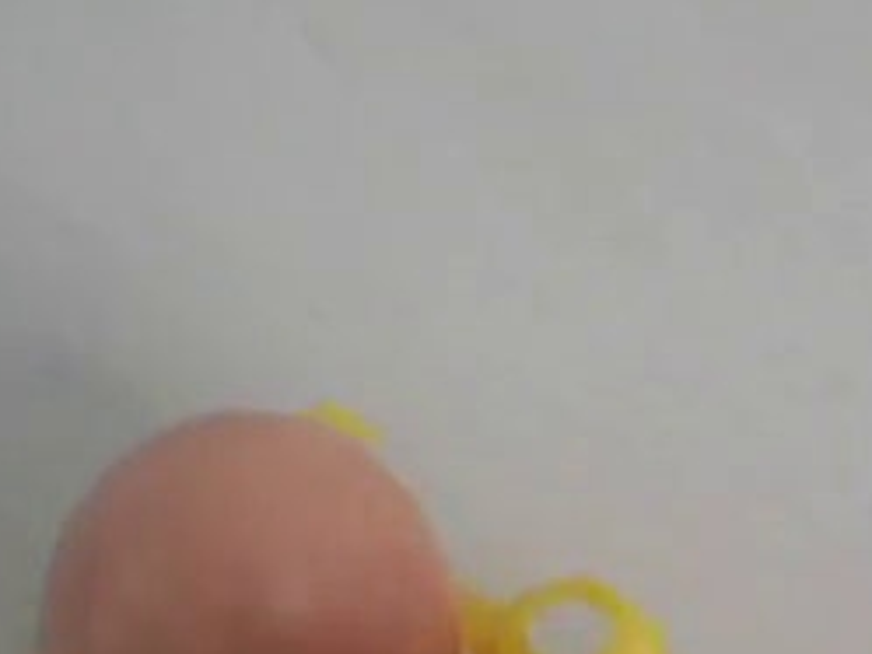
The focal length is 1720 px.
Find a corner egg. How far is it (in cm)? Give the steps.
Pixel: (246, 631)
Edge pixels: (44, 615), (460, 646)
Size in pixels = sqrt((460 - 44)^2 + (646 - 615)^2) = 417 px
True size: about 4.2 cm
Distance = focal length * true size / size in pixels = 1720 * 4.2 / 417 = 17.3 cm
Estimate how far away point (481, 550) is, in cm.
25.0
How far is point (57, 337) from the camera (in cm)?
27.2
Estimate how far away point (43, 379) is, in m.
0.267
